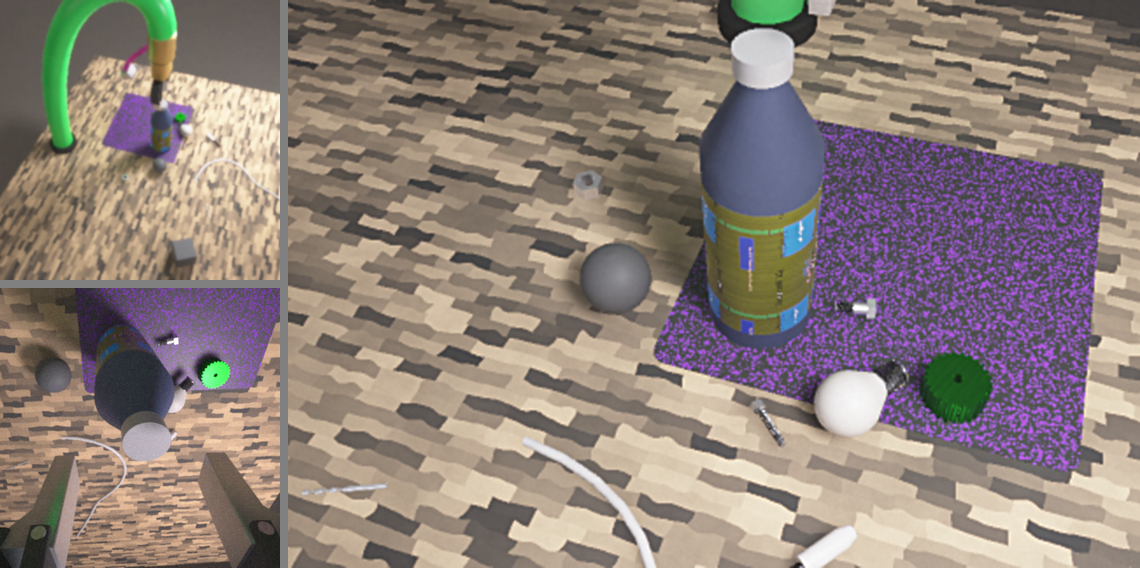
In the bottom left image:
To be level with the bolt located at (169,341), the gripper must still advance 22.1 cm.
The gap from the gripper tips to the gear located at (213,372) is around 25.0 cm.
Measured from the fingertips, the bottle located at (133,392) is 6.0 cm away.
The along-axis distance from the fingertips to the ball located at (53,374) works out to 17.9 cm.
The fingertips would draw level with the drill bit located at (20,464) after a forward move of 21.4 cm.
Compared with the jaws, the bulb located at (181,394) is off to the right.
